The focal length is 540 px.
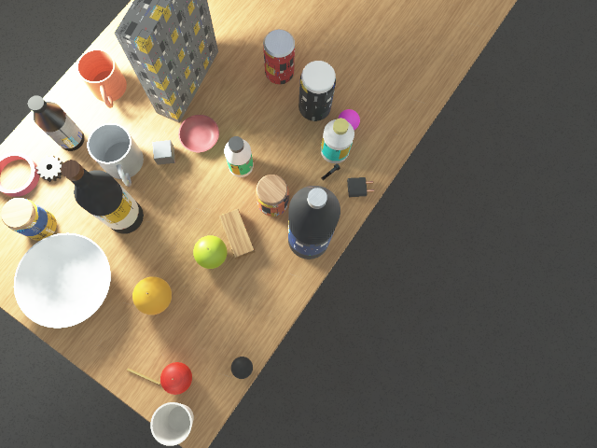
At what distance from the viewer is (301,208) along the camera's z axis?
87.1 cm

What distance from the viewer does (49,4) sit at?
2.266 meters

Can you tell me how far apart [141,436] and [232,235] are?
1128 mm

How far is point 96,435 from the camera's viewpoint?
187.0 centimetres

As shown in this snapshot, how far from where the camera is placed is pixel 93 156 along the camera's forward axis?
1078mm

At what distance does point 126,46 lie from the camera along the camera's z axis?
3.028ft

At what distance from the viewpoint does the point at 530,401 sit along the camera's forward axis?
76.14 inches

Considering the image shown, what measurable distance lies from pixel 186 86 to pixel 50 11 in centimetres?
150.7

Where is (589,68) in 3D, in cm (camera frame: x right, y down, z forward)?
(122.6, -65.5, 225.9)

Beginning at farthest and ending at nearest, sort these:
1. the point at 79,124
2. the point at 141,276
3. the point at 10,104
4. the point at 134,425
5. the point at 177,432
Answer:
the point at 10,104, the point at 134,425, the point at 79,124, the point at 141,276, the point at 177,432

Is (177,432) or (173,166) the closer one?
(177,432)

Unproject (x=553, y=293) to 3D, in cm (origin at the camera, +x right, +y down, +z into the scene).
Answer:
(96.7, 26.3, 202.9)

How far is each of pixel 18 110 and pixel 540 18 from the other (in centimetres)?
221.8

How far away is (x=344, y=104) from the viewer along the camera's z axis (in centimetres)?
121.1

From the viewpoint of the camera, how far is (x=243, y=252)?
1100mm

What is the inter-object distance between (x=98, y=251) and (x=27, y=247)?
6.46 inches

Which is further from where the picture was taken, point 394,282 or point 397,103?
point 394,282
